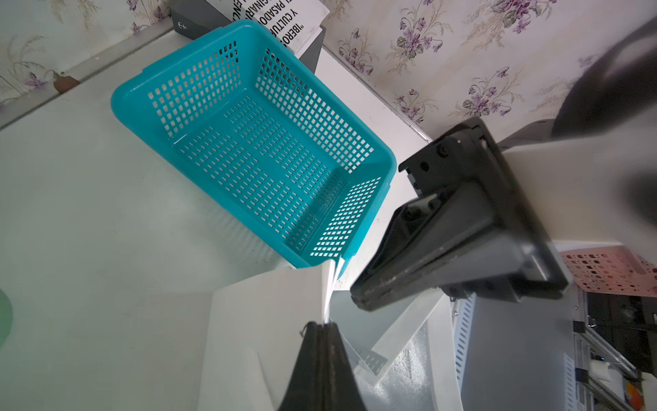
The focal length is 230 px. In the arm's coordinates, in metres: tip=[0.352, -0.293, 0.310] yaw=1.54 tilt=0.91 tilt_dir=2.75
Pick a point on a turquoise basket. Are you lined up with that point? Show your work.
Turquoise basket: pixel (229, 107)
Spot straight below the gripper: (302, 326)
Error right in the picture ~ -0.063 m
Error up in the picture ~ 0.324 m
Picture right, in the arm's axes = (cos(yaw), sin(yaw)) = (cos(1.54), sin(1.54)) = (0.031, 1.000)
Picture up, in the arm's axes = (-sin(yaw), cos(yaw)) = (-1.000, 0.031)
Move = error right * picture right + error up * picture up = -0.063 * (0.031, 1.000) + 0.324 * (-1.000, 0.031) = (-0.326, -0.053) m
Target = tip + move = (0.352, -0.293) + (-0.326, -0.053) = (0.026, -0.346) m
Distance to move = sqrt((-0.326)**2 + (-0.053)**2) = 0.330 m
Lined up (within 0.02 m)? 0.330 >= 0.02, so no
